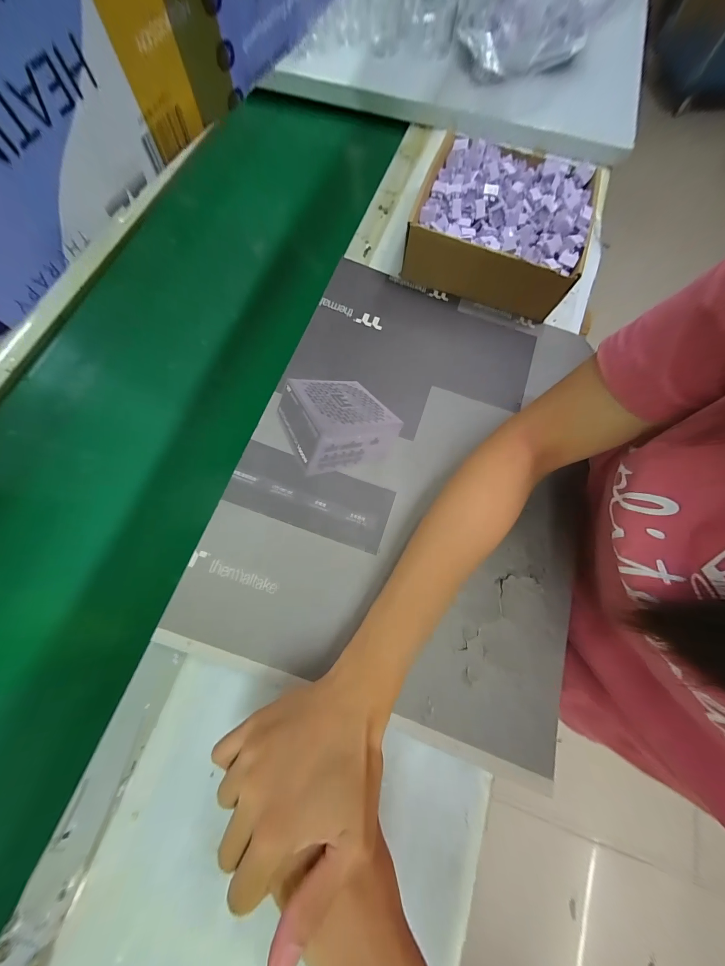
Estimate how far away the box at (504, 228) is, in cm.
39.9
